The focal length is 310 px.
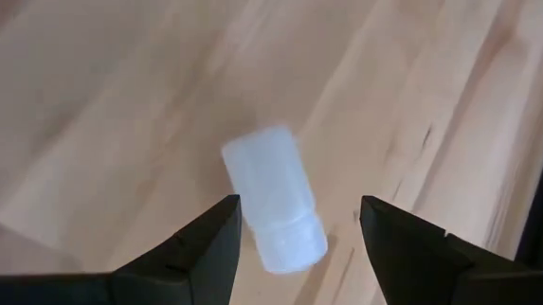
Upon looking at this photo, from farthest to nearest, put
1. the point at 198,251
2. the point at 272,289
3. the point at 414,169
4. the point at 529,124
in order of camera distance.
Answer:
the point at 529,124 > the point at 414,169 > the point at 272,289 > the point at 198,251

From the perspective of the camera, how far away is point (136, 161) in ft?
0.452

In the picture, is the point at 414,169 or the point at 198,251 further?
the point at 414,169

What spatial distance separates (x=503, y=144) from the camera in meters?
0.218

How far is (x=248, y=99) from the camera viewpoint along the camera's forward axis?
15.8 centimetres

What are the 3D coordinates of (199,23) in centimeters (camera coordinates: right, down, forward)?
(-3.6, -6.5, 15.3)

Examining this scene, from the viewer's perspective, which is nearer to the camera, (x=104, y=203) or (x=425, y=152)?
(x=104, y=203)

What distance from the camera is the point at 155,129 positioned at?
14.2 cm

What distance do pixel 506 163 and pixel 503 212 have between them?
0.036 m

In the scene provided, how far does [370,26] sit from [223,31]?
93mm

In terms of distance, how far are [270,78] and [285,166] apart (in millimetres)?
57

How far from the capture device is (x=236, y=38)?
0.158 meters

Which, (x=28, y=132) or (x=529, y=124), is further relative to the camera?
(x=529, y=124)

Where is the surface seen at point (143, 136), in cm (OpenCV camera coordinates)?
(-5.8, -0.7, 13.9)

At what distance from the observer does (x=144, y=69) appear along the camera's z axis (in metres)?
0.142

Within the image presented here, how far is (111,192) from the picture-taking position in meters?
0.133

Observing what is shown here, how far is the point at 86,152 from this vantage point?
131mm

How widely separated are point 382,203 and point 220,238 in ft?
0.171

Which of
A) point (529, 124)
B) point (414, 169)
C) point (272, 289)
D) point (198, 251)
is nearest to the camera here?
point (198, 251)

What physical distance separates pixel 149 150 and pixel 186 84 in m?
0.036

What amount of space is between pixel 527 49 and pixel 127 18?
288mm

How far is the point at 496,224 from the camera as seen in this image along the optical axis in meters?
0.208

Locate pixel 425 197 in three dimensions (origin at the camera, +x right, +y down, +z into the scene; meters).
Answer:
(0.098, 0.028, 0.190)
